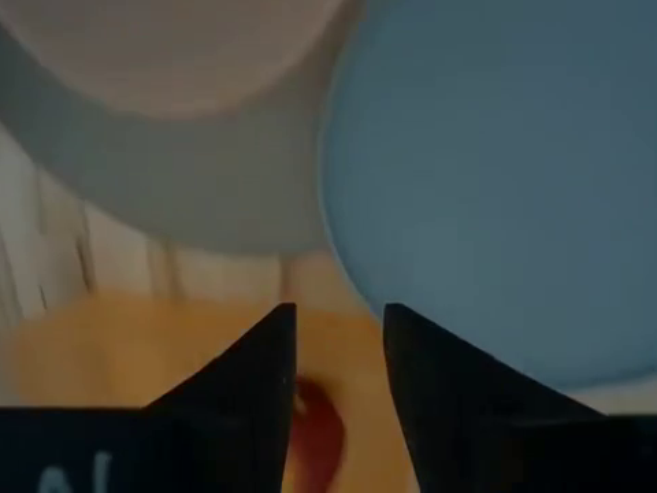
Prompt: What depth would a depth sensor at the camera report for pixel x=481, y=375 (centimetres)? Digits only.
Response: 7.0

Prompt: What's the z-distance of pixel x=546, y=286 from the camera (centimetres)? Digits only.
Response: 28.8

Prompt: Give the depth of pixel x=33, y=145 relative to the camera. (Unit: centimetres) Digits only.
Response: 28.5

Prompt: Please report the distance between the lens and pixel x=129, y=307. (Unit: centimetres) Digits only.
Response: 32.9

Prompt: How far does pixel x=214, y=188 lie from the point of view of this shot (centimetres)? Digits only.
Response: 28.6

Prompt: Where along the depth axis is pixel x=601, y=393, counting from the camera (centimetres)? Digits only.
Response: 33.3

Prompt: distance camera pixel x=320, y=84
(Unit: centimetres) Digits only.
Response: 24.8

